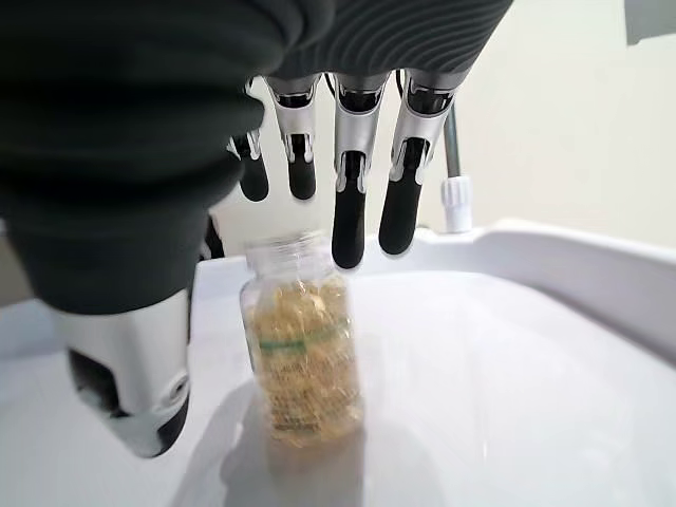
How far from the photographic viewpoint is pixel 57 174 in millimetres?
42

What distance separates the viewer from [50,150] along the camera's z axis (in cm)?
4.1

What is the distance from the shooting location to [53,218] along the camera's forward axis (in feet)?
0.141

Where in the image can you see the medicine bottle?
[305, 339]

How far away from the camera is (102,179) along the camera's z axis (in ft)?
0.143
